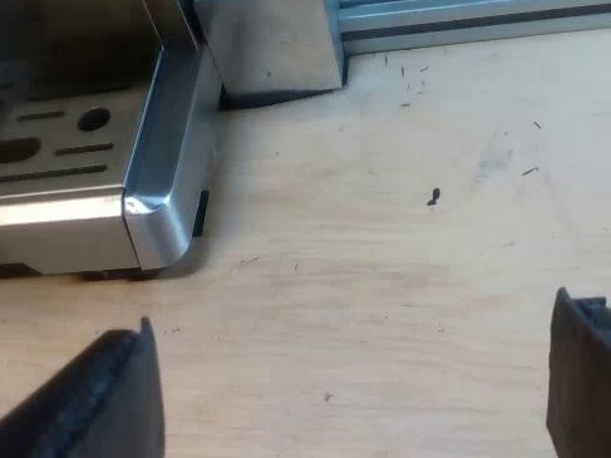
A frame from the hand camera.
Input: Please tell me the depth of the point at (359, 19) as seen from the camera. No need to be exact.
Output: 50 cm
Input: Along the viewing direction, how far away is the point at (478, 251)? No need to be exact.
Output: 41 cm
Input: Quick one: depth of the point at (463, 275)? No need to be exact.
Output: 40 cm
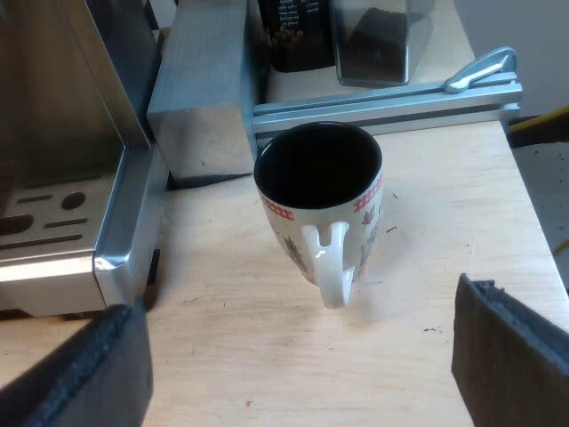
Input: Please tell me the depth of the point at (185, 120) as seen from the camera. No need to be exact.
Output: 45 cm
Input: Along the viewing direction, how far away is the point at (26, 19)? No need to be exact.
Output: 38 cm
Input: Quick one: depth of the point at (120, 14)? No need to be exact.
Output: 43 cm
